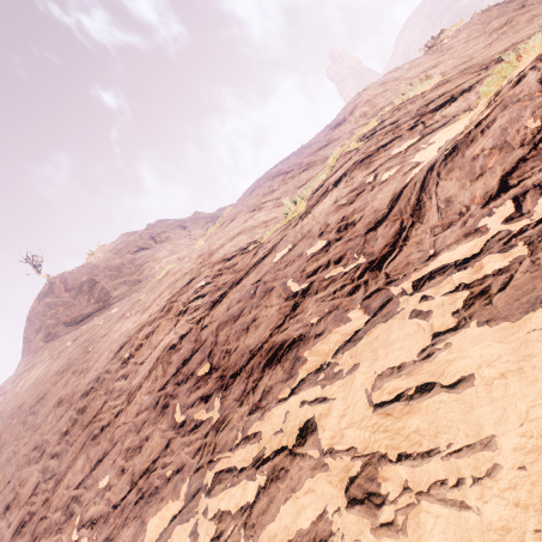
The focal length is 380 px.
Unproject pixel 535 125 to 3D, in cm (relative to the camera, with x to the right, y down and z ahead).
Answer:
(264, -146, 385)

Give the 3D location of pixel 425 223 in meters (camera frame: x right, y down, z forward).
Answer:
(1.82, -0.57, 4.55)

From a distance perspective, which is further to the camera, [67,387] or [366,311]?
[67,387]

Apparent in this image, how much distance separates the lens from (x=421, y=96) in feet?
30.3

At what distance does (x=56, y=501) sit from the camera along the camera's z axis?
28.6 feet

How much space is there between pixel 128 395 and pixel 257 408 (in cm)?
569

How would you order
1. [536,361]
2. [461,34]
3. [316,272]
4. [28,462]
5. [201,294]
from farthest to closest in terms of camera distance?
[461,34] → [28,462] → [201,294] → [316,272] → [536,361]

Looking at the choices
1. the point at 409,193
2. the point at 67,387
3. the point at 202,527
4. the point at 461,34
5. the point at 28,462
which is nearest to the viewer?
the point at 202,527

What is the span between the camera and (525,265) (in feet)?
9.24

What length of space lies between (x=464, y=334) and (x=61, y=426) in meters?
12.5

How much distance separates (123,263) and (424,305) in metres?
31.1

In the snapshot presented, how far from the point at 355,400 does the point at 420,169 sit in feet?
12.0

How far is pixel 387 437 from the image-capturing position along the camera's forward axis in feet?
8.19

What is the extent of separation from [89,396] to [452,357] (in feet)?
37.2

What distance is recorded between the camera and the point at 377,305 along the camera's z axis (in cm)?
406

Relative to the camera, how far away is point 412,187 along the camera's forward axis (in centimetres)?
518

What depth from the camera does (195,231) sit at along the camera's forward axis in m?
35.0

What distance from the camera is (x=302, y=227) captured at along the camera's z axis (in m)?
7.75

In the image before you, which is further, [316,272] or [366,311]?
[316,272]

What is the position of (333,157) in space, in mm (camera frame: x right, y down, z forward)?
(1629, -2990, 10089)

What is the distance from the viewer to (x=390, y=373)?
3.02m

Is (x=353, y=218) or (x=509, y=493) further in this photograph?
(x=353, y=218)

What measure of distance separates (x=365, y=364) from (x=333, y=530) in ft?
4.55
